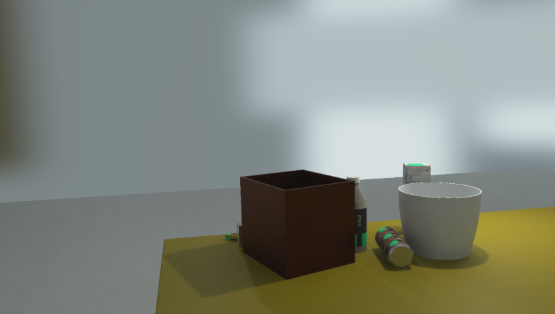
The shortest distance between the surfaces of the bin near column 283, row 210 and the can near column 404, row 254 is 63 mm.
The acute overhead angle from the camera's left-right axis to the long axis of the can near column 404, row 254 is 89°.
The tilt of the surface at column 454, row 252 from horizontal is 76°.
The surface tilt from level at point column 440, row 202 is 89°.
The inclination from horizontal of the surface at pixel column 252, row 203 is 90°.
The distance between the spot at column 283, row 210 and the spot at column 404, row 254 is 276 mm.
